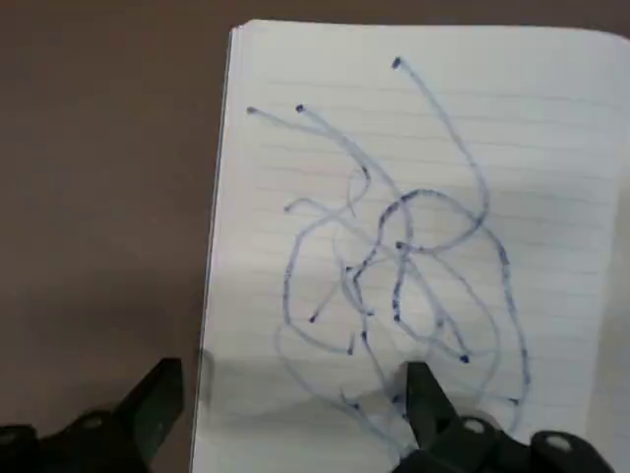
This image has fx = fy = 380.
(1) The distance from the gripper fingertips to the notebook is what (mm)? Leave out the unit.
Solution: 87
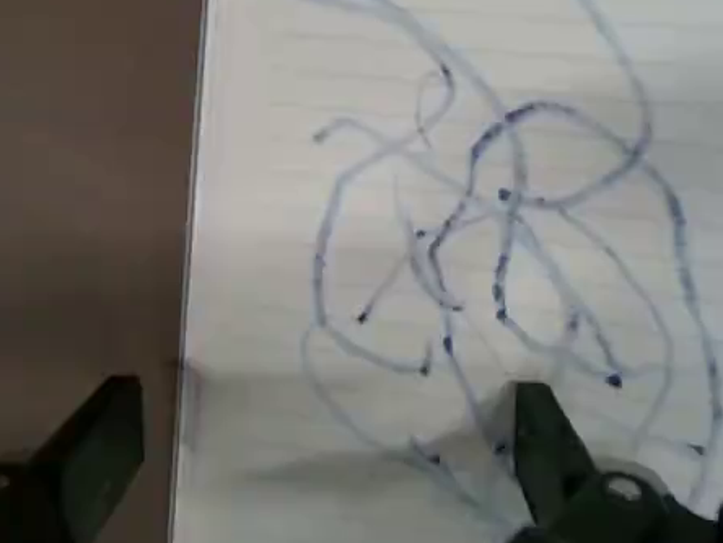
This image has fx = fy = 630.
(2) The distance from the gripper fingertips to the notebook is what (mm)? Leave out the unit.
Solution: 87
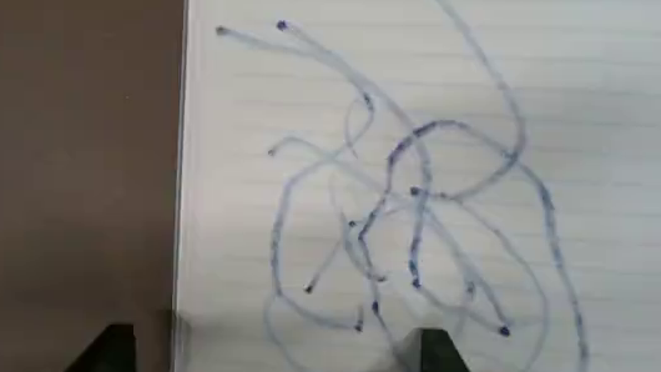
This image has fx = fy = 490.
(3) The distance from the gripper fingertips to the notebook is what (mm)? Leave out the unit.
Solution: 81
